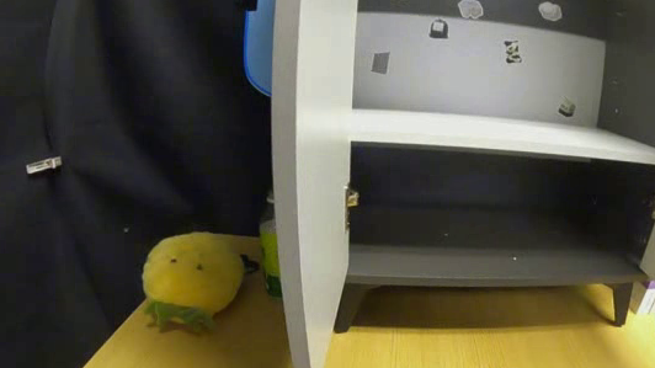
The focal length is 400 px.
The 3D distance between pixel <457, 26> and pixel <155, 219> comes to 82.6 centimetres.
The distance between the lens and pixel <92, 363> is 43.5 centimetres.
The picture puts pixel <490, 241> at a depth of 56.1 centimetres.
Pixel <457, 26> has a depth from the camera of 64.8 centimetres.
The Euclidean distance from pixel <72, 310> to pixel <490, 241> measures 100.5 centimetres.
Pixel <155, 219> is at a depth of 90.6 centimetres.
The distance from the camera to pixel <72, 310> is 82.2 centimetres.
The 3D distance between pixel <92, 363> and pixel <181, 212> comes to 51.0 centimetres.
